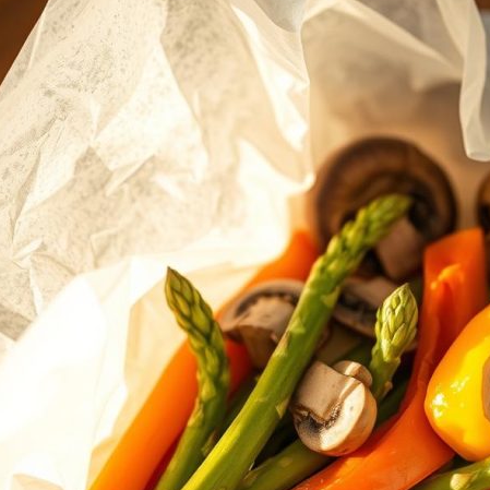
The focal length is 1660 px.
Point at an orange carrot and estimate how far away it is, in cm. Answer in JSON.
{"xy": [154, 437], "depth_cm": 56.0}
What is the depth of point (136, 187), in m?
0.575
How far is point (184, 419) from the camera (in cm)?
57.2
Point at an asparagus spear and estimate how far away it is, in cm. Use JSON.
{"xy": [258, 407], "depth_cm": 54.3}
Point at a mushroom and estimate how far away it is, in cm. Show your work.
Position in the image: (377, 181)
Edges: (323, 164), (446, 232)
Size in the image = √((446 − 323)² + (232 − 164)²) = 141 px
Real size ≈ 5.1 cm
Distance = focal length × real size ÷ size in the image = 1660 × 5.1 ÷ 141 = 60.0 cm
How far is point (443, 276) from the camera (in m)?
0.574
